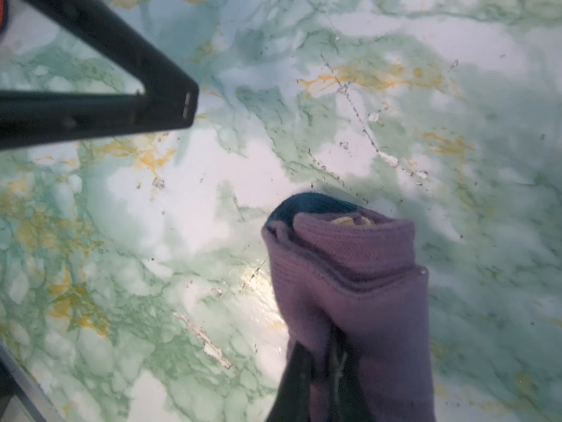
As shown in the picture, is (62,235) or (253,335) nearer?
(253,335)

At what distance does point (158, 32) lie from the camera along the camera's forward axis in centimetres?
16.9

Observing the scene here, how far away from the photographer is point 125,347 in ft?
0.544

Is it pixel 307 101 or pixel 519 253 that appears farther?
pixel 307 101

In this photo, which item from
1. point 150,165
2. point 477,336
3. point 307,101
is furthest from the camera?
point 150,165

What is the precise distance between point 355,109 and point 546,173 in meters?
0.090

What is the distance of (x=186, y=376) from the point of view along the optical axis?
0.149 metres

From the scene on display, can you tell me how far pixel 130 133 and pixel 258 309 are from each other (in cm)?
9.8

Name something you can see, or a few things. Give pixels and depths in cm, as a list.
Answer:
- socks [353, 285]: 7.9 cm

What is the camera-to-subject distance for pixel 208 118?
15.2cm

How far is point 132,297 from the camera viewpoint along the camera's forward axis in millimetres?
166

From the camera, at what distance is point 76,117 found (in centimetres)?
7.3

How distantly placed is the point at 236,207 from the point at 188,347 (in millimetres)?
82

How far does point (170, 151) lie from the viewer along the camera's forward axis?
161 millimetres

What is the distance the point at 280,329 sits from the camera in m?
0.129

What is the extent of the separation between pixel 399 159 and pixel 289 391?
0.331 ft

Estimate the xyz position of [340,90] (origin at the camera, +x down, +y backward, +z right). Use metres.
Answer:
(-0.061, -0.123, 0.033)

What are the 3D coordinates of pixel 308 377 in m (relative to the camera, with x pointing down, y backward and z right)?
(0.044, -0.067, 0.008)
